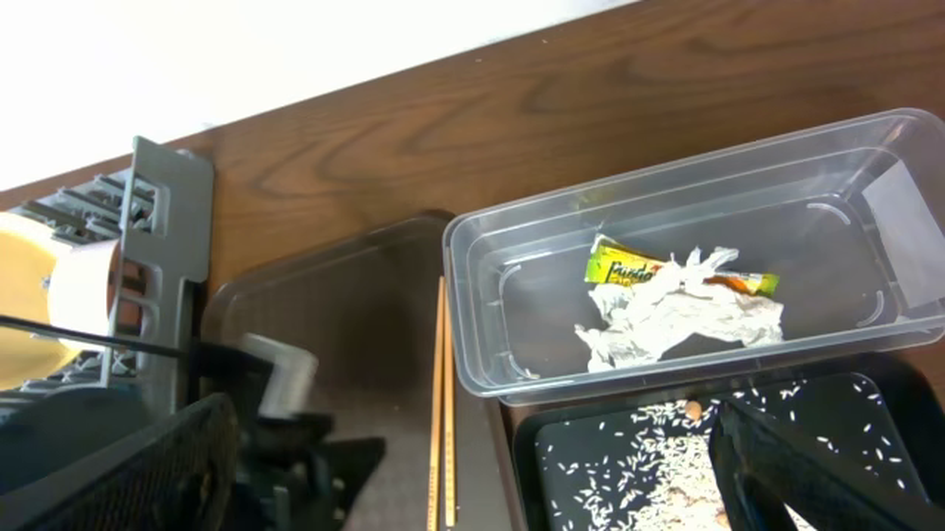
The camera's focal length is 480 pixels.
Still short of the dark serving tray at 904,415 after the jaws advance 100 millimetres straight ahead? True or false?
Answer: True.
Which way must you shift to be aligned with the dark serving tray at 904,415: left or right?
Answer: Right.
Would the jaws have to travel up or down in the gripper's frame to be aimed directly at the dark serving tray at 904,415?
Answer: Down.
